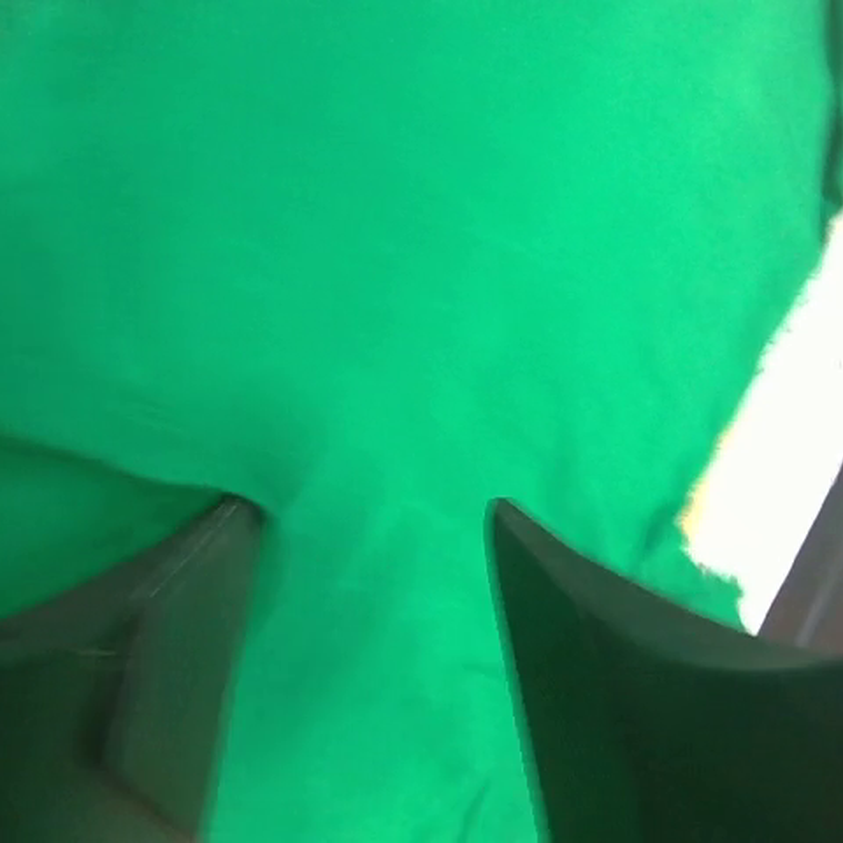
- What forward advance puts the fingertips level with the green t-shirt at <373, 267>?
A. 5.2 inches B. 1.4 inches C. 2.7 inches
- C
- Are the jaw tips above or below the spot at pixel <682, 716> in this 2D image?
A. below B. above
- B
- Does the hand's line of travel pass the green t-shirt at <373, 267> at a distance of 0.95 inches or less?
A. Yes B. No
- A
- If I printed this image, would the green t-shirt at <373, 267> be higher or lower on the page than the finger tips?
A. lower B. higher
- B
